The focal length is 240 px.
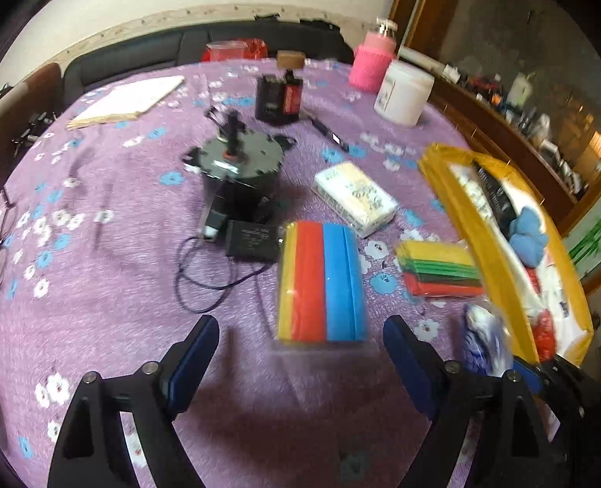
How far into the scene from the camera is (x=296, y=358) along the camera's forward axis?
12.6cm

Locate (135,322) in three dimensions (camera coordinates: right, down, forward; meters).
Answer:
(-0.103, 0.048, 0.117)

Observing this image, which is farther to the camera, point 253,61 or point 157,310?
point 253,61

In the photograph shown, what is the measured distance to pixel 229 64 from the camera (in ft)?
1.427

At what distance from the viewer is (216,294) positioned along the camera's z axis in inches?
5.55

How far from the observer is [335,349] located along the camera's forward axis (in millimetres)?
133

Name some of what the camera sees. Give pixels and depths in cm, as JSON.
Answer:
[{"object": "purple table", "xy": [109, 286], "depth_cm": 12.5}]

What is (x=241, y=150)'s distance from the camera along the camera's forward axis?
14.4 centimetres

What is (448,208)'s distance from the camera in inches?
9.02

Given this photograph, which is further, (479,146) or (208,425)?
(479,146)

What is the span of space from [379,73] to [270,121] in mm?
325

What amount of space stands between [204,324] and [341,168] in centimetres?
16.9

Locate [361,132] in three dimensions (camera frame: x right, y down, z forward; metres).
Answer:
(0.085, -0.156, 0.299)

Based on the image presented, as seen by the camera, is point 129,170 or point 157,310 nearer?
point 157,310

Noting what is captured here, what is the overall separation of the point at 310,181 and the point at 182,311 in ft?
0.510

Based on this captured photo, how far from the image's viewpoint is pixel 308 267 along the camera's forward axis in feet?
0.457

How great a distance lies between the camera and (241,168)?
136mm

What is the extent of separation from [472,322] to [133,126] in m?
0.415
